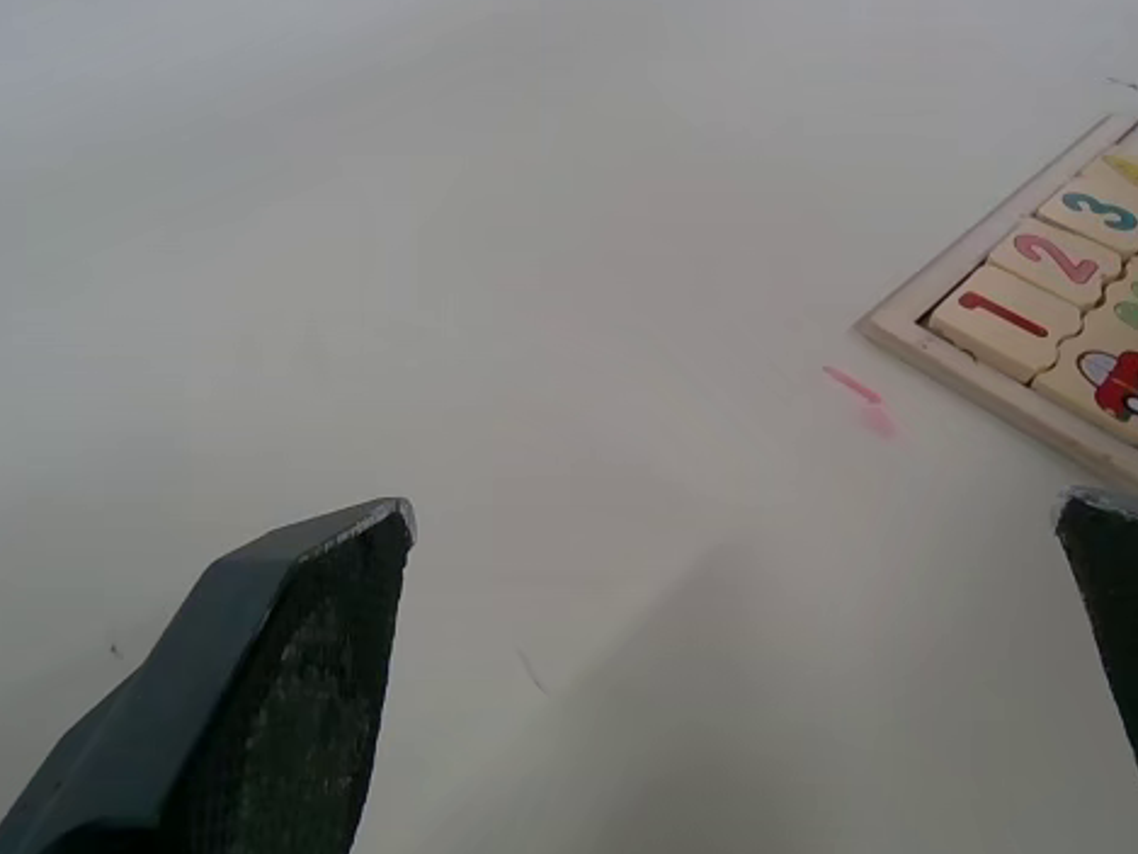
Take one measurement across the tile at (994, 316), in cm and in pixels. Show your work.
True size: about 2.7 cm
Endpoints: (951, 295), (1056, 347)
Size in the image = sqrt((1056 - 951)^2 + (347 - 295)^2) = 117 px
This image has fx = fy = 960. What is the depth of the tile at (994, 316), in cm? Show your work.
Depth = focal length * true size / size in the image = 960 * 2.7 / 117 = 22.2 cm
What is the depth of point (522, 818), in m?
0.13
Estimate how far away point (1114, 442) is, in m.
0.20
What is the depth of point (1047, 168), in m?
0.30
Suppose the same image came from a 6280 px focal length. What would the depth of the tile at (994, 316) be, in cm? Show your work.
Depth = focal length * true size / size in the image = 6280 * 2.7 / 117 = 144.9 cm
